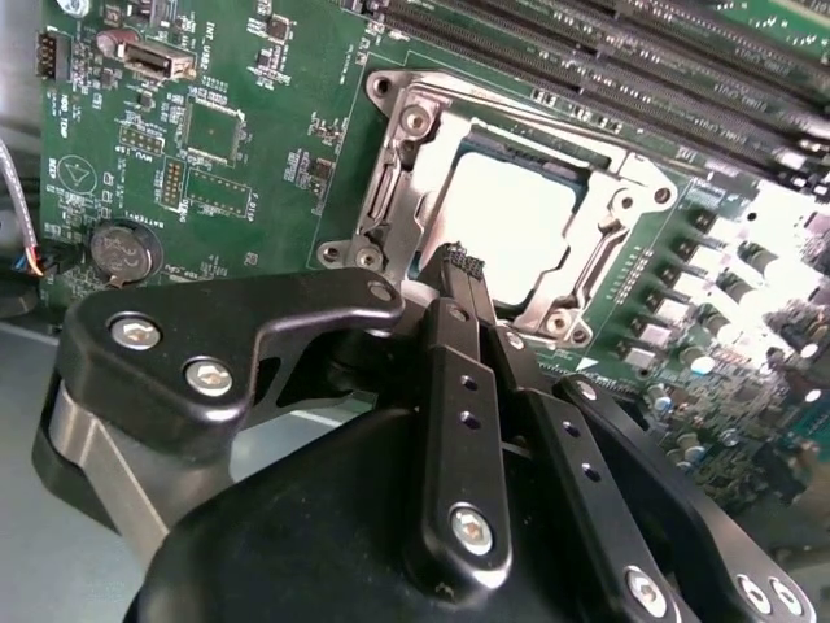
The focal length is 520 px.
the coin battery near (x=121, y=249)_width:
0.9 inches
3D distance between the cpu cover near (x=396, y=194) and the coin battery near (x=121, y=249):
3.7 inches
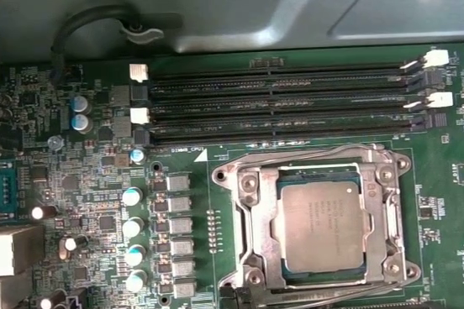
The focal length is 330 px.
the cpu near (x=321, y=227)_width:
1.7 inches
